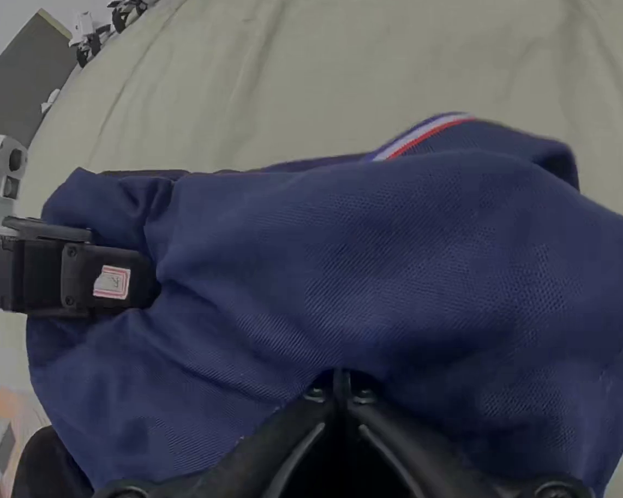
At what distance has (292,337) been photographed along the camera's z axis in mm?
103

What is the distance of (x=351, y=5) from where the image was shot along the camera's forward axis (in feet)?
0.630

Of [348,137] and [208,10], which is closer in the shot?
[348,137]

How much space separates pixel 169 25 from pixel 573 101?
555 mm

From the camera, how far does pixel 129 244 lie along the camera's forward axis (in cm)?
16.2

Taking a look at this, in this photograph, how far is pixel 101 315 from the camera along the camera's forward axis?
0.149 m

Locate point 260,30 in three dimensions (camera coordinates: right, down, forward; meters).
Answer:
(-0.050, -0.195, 0.233)

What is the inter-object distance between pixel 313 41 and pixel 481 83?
0.127 metres

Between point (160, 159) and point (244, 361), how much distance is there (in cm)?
18.4

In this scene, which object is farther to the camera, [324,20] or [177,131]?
[177,131]

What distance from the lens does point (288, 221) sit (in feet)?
0.339

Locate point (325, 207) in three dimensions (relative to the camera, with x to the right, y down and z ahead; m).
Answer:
(0.004, -0.013, 0.097)

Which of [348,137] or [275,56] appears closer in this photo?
[348,137]

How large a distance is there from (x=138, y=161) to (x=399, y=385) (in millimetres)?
269

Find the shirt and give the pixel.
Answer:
(409, 277)

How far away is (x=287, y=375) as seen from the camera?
0.110 metres

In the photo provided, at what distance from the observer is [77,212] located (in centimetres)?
15.7

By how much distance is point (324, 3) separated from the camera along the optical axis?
208 mm
